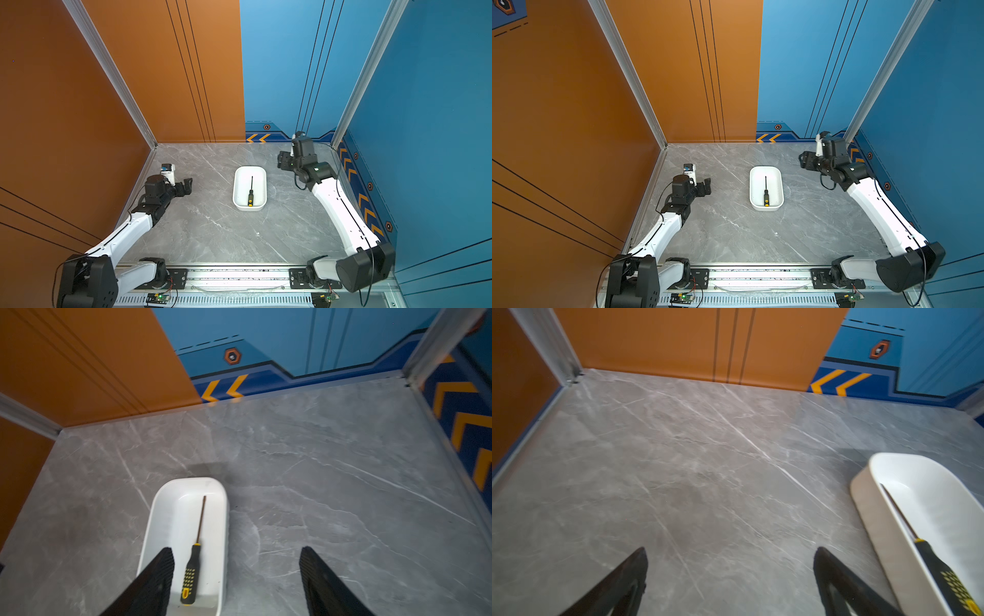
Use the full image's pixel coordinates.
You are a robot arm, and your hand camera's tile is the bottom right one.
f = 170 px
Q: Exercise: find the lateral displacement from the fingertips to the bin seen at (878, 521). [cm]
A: Right by 21 cm
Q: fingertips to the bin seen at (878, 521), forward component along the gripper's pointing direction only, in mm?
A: 122 mm
